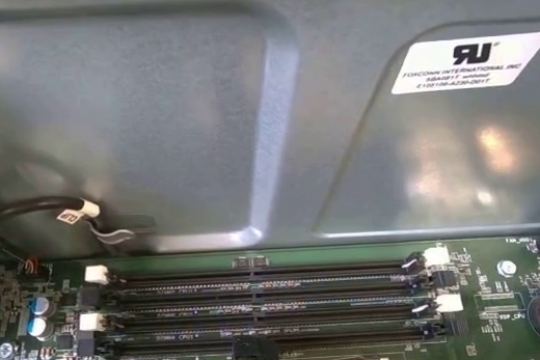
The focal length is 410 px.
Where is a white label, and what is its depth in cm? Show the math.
Position in the image: (489, 61)
Edges: (401, 69), (530, 58)
Span in the image = √((530 - 401)² + (69 - 58)²) = 129 px
True span ≈ 3.0 cm
Depth = focal length · true span / span in the image = 410 · 3.0 / 129 = 9.5 cm
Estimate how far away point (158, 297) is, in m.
0.186
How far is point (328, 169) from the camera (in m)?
0.134
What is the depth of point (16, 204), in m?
0.139
